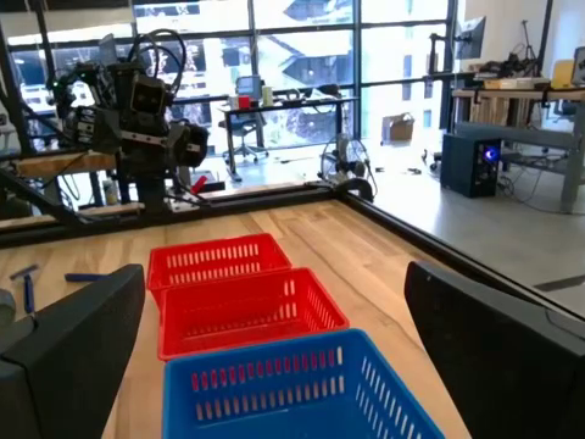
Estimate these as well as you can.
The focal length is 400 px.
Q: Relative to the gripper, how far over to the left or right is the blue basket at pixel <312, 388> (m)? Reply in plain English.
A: The side offset from the fingertips to the blue basket at pixel <312, 388> works out to 0.041 m right.
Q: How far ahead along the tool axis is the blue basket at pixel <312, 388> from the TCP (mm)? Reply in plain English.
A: The forward distance from the fingertips along the gripper's pointing direction to the blue basket at pixel <312, 388> is 146 mm.
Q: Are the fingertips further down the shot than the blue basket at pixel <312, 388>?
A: No.
